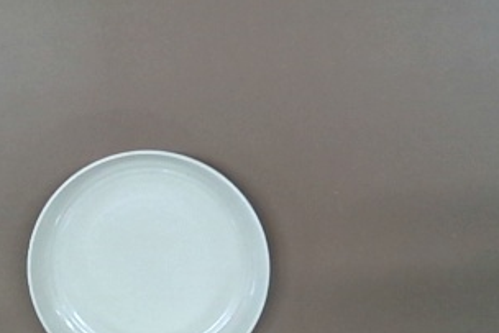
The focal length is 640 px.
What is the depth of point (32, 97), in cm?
53.2
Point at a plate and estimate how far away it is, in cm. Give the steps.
Location: (146, 268)
Edges: (28, 269), (268, 269)
Size in pixels = 268 - 28 = 240 px
Real size ≈ 19.8 cm
Distance = focal length * real size / size in pixels = 640 * 19.8 / 240 = 52.8 cm
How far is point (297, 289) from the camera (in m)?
0.545
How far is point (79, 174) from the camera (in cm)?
51.3
